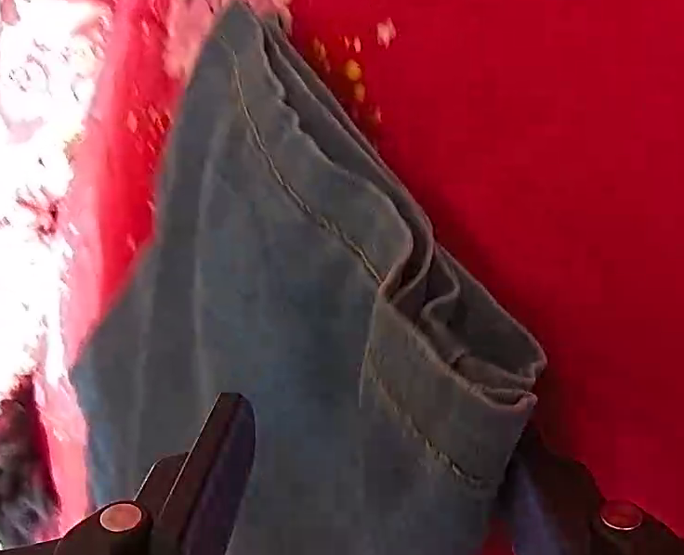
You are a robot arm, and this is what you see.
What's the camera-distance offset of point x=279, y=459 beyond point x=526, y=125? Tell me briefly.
Around 0.042 meters, I think.
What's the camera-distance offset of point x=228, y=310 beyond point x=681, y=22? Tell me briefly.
I'd say 0.092 meters.
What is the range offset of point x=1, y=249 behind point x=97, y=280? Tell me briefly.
Roughly 0.295 meters.
